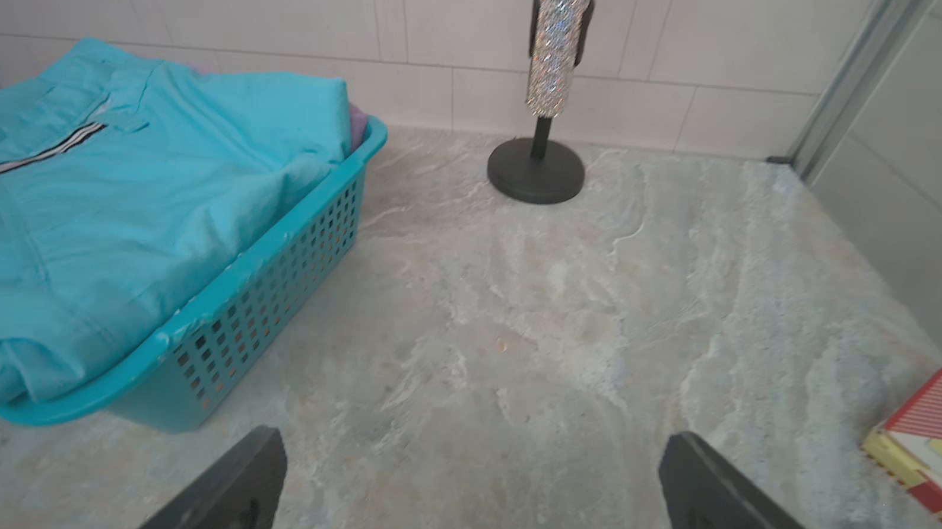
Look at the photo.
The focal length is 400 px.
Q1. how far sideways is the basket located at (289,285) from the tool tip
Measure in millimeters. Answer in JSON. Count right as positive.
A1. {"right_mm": -135}

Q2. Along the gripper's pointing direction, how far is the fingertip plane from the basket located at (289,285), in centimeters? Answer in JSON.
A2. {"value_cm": 16.5}

